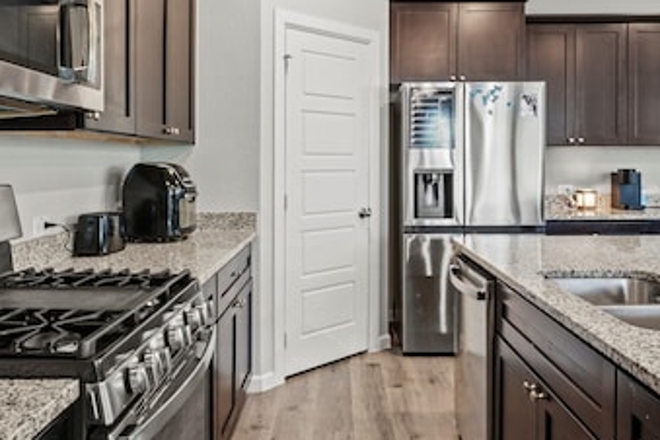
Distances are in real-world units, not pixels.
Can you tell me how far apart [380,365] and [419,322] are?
38 centimetres

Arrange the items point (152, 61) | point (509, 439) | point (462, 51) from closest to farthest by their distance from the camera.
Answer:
point (509, 439) < point (152, 61) < point (462, 51)

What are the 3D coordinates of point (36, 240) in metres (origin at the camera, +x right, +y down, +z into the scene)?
(-1.04, 0.06, 2.19)

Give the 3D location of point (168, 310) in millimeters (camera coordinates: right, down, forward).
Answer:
(-396, 216, 1537)

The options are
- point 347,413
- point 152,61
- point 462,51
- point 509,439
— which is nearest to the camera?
point 509,439

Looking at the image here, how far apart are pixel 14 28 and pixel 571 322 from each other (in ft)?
4.51

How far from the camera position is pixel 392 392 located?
3448 mm

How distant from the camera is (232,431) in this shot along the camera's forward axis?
290 centimetres

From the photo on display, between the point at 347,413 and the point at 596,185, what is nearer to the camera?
the point at 347,413

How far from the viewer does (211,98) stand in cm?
341

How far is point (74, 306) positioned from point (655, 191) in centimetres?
471

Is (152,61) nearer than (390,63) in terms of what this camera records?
Yes

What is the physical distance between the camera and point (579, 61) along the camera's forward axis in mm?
4606

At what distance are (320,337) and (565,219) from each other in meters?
1.93

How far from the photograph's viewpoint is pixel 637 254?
237cm

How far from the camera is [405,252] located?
4.04 metres

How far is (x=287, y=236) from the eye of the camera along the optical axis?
3.57 meters

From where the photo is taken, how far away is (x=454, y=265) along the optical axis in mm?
2632

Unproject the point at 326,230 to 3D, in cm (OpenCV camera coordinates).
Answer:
(-2, 5, 378)

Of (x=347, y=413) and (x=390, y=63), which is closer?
(x=347, y=413)

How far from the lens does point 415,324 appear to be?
4.05 m

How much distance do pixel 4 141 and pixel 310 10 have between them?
81.8 inches

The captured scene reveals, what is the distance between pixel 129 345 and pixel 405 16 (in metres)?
3.64
